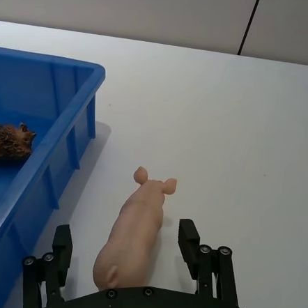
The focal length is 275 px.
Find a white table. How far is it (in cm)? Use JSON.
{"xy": [258, 133], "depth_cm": 32.1}
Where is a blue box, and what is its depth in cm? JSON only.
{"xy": [14, 52], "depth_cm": 26.5}
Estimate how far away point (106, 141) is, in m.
0.300
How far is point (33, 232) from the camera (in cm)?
19.4
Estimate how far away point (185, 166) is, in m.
0.280
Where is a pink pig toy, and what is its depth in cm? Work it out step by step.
Position in the image: (135, 222)
Edges: (113, 225), (157, 240)
Span in the image = sqrt((157 - 113)^2 + (240 - 225)^2) = 46 px
Physical span: about 3.0 cm
Depth = focal length * physical span / span in the image = 275 * 3.0 / 46 = 17.9 cm
